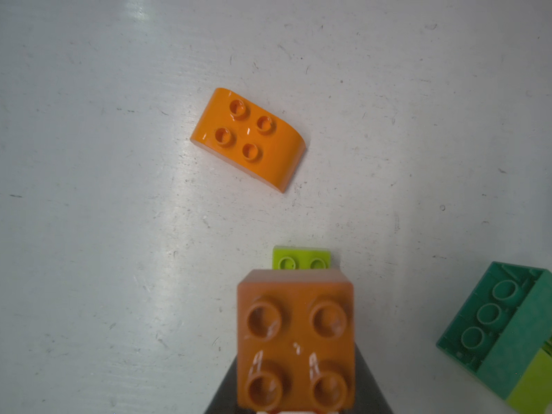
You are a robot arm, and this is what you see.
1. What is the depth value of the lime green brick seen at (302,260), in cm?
12.6 centimetres
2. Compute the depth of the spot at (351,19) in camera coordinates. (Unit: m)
0.155 metres
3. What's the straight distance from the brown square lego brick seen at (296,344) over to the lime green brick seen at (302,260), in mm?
66 millimetres
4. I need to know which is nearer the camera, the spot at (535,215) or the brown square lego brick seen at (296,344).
The brown square lego brick seen at (296,344)
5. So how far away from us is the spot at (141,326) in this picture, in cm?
13.7 centimetres
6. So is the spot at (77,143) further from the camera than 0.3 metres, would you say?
Nope
